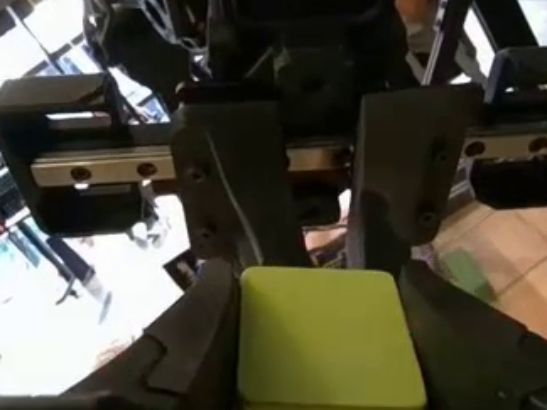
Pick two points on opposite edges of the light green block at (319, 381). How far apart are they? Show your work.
Physical size: about 2.9 cm
Endpoints: (238, 381), (421, 381)
Size in the image = 421 - 238 = 183 px
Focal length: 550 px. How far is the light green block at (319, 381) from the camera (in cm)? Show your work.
Distance = focal length * physical size / size in the image = 550 * 2.9 / 183 = 8.7 cm
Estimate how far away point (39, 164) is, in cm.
16.4
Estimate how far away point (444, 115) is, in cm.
14.7
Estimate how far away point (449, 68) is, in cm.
62.2
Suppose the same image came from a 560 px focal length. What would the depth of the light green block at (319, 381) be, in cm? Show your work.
Distance = focal length * physical size / size in the image = 560 * 2.9 / 183 = 8.9 cm
